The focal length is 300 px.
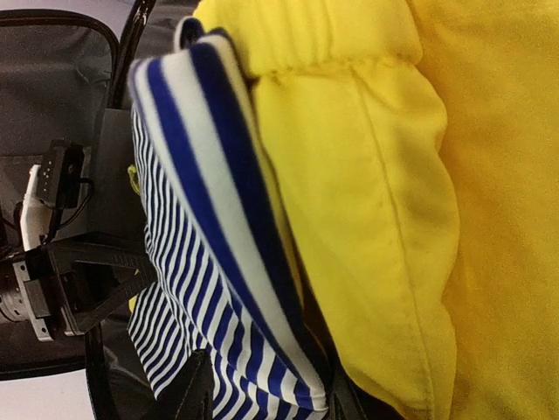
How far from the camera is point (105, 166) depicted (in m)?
0.268

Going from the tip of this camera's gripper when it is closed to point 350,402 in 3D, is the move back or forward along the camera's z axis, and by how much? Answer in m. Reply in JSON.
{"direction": "back", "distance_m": 0.028}

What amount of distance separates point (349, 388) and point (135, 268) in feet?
0.568

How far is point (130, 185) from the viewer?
27.8 centimetres

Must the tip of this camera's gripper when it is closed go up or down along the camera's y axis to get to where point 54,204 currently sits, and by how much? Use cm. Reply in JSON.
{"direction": "up", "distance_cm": 5.7}

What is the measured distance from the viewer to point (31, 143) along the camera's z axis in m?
0.303

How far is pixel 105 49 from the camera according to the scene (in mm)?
289

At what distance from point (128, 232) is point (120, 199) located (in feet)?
0.111

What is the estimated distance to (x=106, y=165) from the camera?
26.8cm

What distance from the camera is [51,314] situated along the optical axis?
16.1 centimetres

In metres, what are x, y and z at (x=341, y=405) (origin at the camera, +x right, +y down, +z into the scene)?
(0.019, 0.056, 0.072)

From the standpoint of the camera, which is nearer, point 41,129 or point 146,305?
point 146,305

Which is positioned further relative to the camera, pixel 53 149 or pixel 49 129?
pixel 49 129

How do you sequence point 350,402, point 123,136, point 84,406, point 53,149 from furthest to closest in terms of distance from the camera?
point 84,406 > point 123,136 > point 53,149 > point 350,402

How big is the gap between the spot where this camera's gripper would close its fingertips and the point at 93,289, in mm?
168

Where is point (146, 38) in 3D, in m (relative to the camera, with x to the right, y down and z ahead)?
(-0.133, -0.180, 0.261)

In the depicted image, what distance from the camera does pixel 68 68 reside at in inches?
12.46

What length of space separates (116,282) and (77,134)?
0.829ft

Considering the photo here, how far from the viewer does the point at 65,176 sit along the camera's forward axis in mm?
194

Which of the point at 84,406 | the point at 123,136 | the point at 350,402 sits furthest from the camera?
the point at 84,406

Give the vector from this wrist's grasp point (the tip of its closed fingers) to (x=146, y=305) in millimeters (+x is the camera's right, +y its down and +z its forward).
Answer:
(-96, 20, 115)

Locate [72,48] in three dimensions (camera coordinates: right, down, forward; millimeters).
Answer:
(-261, -211, 292)

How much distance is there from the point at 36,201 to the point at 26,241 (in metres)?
0.032

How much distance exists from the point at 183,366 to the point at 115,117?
0.873 feet

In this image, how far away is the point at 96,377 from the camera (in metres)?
0.234

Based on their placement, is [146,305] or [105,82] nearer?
[146,305]

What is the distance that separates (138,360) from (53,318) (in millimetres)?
117
